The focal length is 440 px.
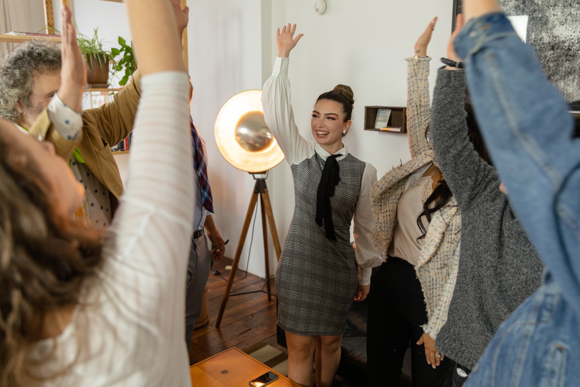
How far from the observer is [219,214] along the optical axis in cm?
401

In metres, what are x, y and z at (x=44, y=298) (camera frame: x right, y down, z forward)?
(-0.26, 0.11, 0.47)

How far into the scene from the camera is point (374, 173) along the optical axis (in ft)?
6.68

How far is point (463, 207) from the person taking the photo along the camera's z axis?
43.4 inches

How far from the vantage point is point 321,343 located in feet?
6.92

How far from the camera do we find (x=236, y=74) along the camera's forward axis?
3.55 metres

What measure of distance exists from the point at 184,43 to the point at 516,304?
2.37 m

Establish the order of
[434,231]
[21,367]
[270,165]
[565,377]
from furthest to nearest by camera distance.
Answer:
[270,165] → [434,231] → [565,377] → [21,367]

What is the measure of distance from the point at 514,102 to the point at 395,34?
243 centimetres

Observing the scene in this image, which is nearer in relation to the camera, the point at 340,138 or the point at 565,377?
the point at 565,377

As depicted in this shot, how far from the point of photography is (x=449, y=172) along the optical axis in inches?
41.7

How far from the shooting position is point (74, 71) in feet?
2.66

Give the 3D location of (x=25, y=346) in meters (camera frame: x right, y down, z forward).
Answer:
(-0.29, 0.16, 0.48)

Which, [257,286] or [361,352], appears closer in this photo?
[361,352]

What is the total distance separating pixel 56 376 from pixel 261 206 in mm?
2609

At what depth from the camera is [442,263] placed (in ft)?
5.07

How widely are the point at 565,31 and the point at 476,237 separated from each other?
1.62 metres

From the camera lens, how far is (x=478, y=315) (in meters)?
1.08

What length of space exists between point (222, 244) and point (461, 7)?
1.75 m

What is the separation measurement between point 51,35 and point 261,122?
4.06ft

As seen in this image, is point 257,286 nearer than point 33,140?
No

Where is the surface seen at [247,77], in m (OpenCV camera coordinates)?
(-0.34, -0.91, 3.47)

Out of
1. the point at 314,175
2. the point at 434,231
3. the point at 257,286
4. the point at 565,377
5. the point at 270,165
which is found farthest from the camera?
the point at 257,286
